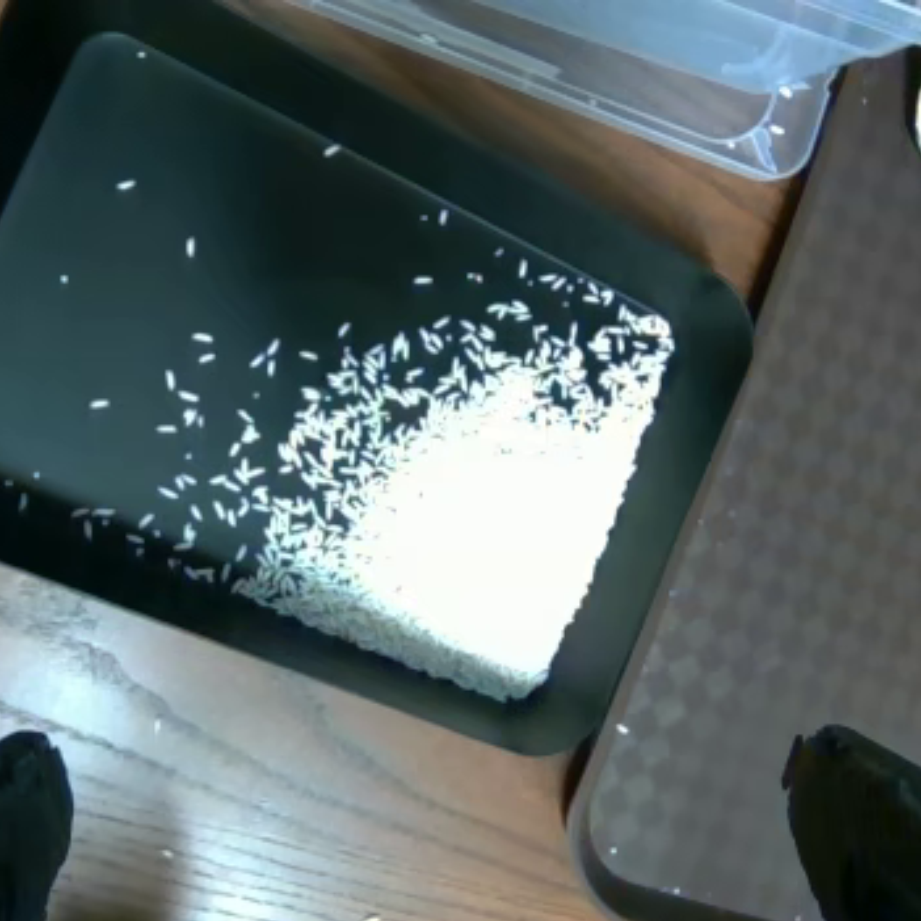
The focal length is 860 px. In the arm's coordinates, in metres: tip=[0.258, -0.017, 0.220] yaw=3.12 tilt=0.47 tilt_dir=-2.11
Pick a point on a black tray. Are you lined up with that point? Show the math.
Black tray: pixel (203, 114)
Going straight down, the gripper lands at: (271, 532)
Offset right in the picture ≈ -0.025 m
Offset up in the picture ≈ 0.150 m
Picture right, in the arm's axes = (cos(yaw), sin(yaw)) = (cos(3.12), sin(3.12)) = (-1.000, 0.022)
Picture up, in the arm's axes = (-sin(yaw), cos(yaw)) = (-0.022, -1.000)
Move = offset right * picture right + offset up * picture up = -0.025 * (-1.000, 0.022) + 0.150 * (-0.022, -1.000) = (0.022, -0.151) m
Goal = tip + move = (0.258, -0.017) + (0.022, -0.151) = (0.280, -0.168) m
Length of the move = sqrt(0.022^2 + (-0.151)^2) = 0.153 m
Lined up (within 0.02 m)? 0.153 >= 0.02, so no
